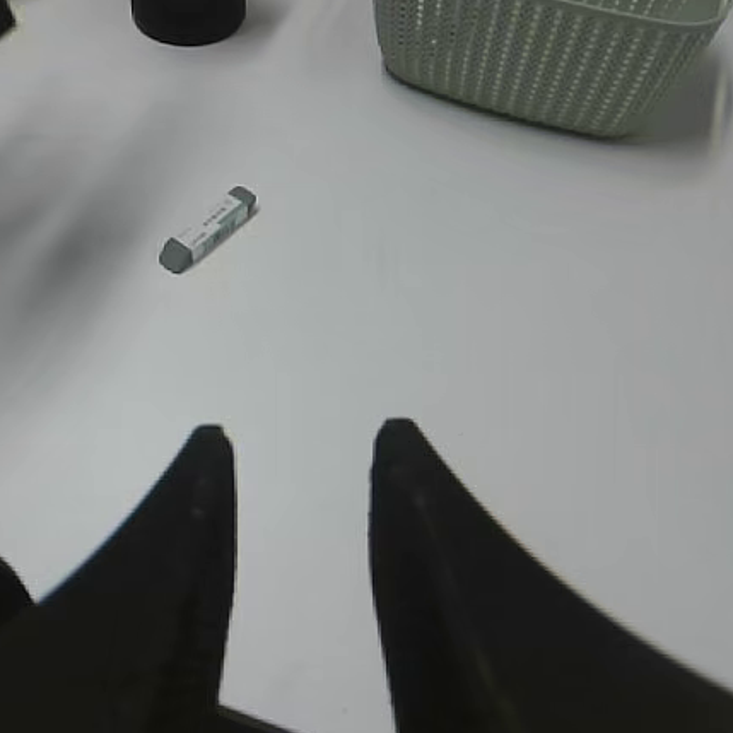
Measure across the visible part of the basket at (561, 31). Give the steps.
True size ≈ 19.0 cm
Edges: (378, 36), (713, 36)
Apparent size = 713 - 378 = 335 px
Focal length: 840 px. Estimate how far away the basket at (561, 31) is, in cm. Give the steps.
Distance = focal length × true size / apparent size = 840 × 19.0 / 335 = 47.6 cm
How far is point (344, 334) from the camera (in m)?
0.41
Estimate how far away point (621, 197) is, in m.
0.49
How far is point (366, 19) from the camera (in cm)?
57.9
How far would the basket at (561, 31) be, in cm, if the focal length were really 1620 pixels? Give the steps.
Distance = focal length × true size / apparent size = 1620 × 19.0 / 335 = 91.9 cm
